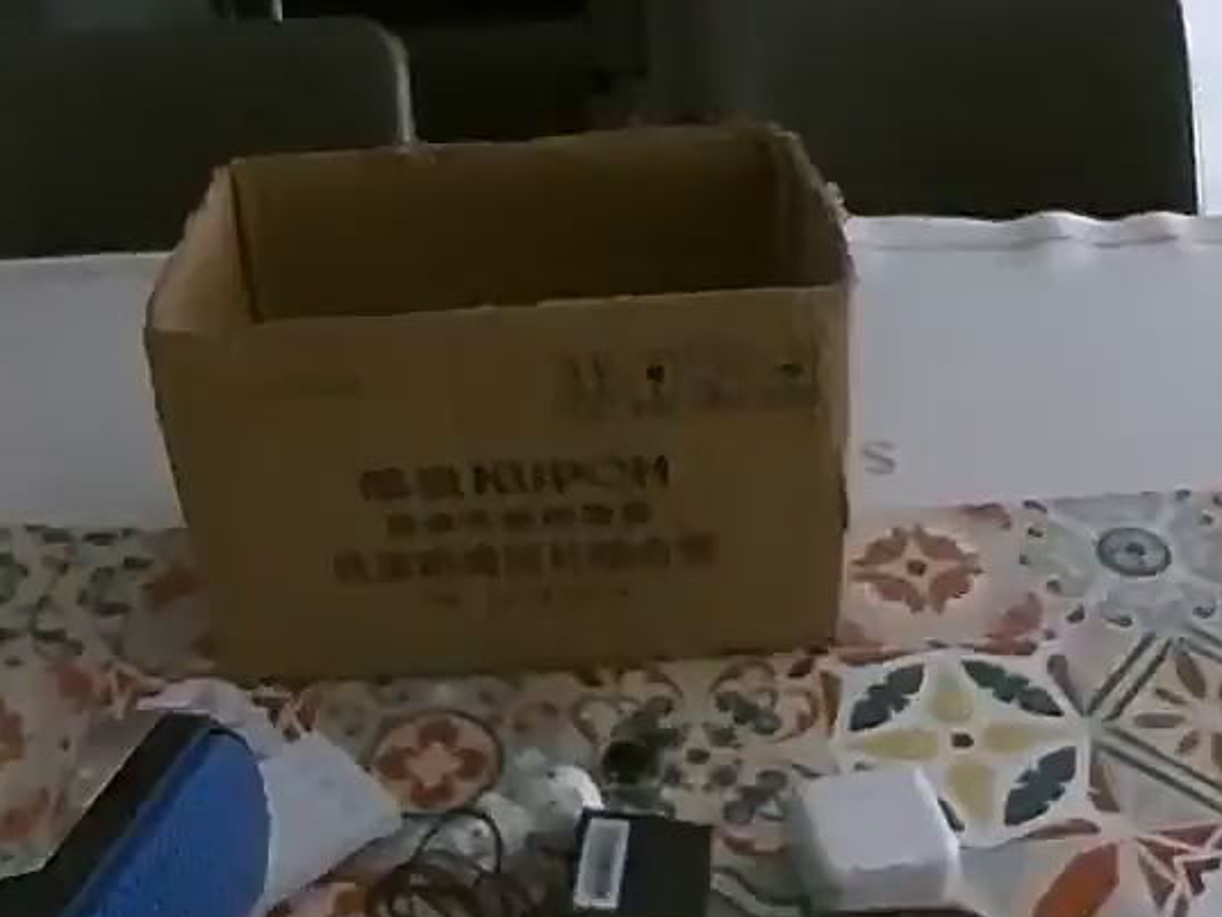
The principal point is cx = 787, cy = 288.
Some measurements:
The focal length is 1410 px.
[request] Give the 3D coordinates of the white cube charger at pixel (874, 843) relative to the camera origin, in mm, with the axis convention x right, y down, z forward.
[reply] [18, 151, 394]
